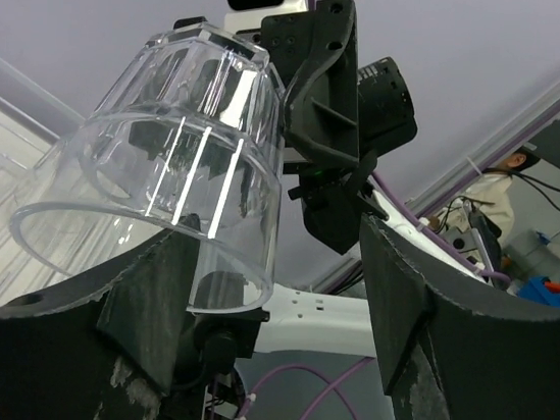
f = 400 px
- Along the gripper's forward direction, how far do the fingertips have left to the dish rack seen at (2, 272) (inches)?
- About 4.8 in.
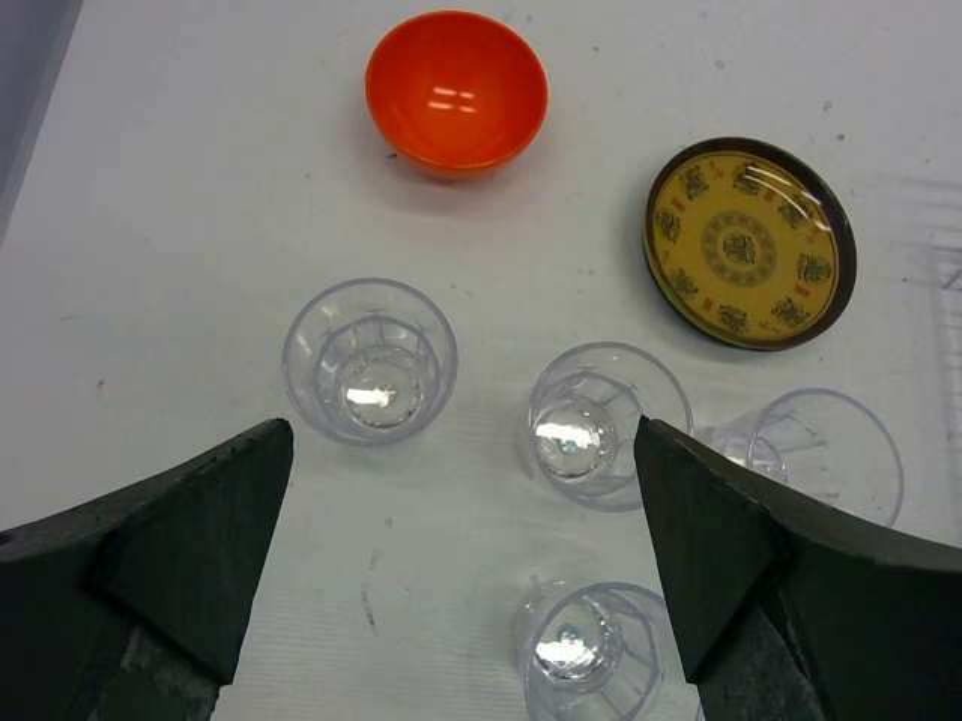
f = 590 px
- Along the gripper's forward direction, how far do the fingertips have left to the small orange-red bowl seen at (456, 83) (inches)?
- About 12.4 in.
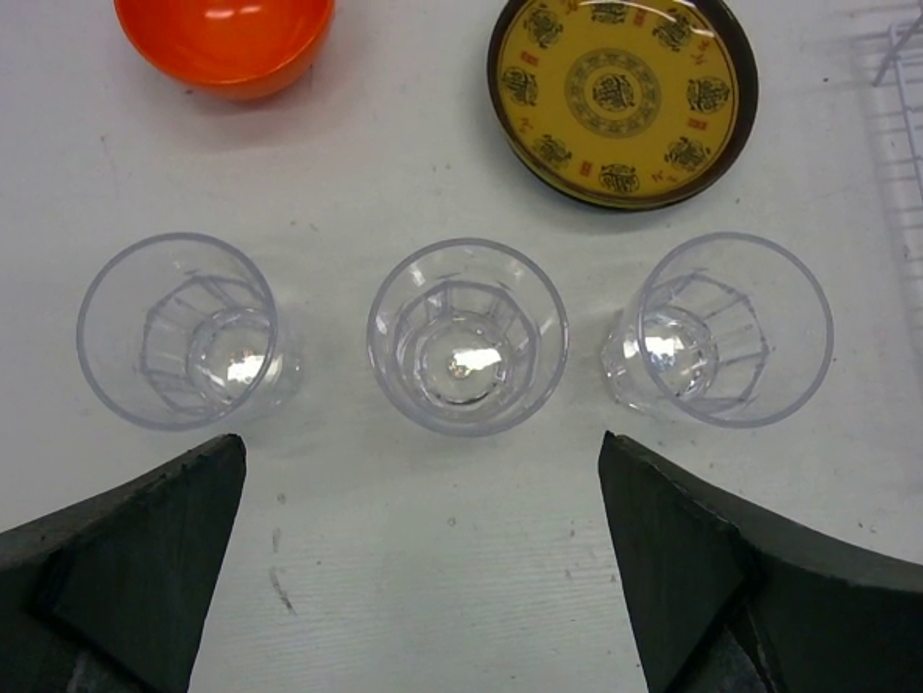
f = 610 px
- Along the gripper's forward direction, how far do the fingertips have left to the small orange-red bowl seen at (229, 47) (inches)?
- About 11.1 in.
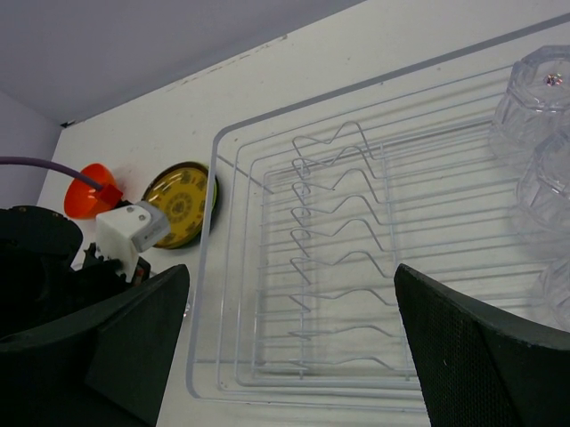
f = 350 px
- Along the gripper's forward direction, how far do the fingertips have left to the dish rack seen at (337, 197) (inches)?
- About 9.2 in.
